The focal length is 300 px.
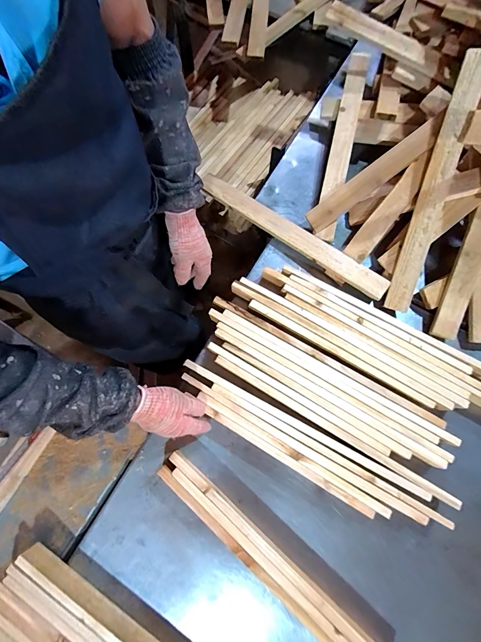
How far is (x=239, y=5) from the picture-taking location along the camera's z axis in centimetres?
90.7

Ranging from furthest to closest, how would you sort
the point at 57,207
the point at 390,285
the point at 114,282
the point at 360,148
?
the point at 360,148
the point at 390,285
the point at 114,282
the point at 57,207

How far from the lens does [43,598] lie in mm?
470

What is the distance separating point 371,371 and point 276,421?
20.8cm

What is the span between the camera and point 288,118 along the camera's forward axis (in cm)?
93.9

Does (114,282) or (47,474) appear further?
(47,474)

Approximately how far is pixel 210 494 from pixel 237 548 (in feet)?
0.299

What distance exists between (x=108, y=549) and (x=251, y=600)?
0.871ft

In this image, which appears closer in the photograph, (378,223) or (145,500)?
(145,500)

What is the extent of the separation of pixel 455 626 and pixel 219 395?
1.906 feet

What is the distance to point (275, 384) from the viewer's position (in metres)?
0.570

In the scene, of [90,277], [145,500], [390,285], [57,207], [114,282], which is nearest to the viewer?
[57,207]

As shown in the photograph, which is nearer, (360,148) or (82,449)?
(82,449)

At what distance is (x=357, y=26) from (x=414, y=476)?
0.957m

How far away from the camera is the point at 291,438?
0.542m

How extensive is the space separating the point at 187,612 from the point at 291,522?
22.4cm

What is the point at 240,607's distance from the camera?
513mm

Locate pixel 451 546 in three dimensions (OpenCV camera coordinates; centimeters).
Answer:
(39.3, 41.9, 55.5)

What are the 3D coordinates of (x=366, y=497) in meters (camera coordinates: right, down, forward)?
(0.219, 0.306, 0.516)

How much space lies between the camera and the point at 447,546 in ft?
1.818

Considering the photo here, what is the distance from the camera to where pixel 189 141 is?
0.479m

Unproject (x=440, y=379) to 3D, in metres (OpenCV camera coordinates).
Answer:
(0.384, 0.113, 0.574)

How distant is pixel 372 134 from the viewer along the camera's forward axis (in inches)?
27.86
